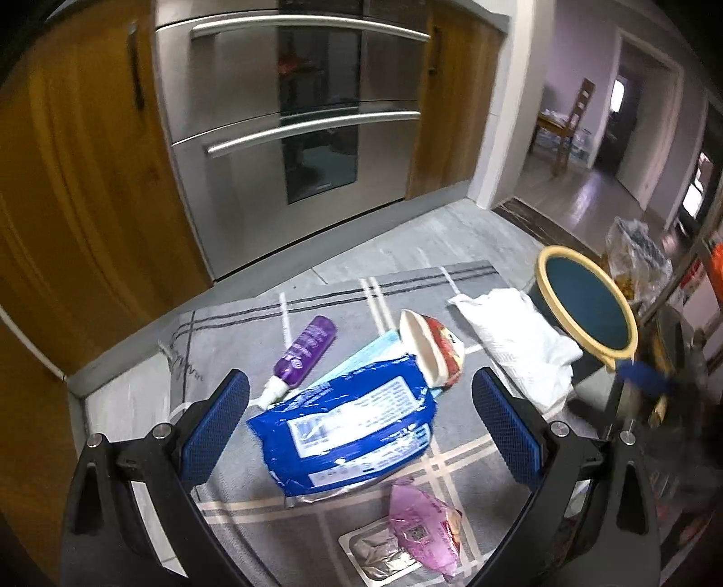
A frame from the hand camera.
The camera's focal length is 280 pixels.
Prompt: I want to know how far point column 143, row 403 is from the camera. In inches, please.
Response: Approximately 18 inches.

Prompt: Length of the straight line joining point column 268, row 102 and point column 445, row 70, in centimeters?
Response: Approximately 52 centimeters.

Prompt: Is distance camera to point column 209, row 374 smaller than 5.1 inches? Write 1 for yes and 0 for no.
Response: 0

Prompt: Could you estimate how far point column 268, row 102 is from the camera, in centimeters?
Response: Approximately 38 centimeters.

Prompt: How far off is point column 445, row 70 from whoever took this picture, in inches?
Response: Approximately 22 inches.

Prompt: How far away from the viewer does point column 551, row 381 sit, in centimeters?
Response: Approximately 28 centimeters.

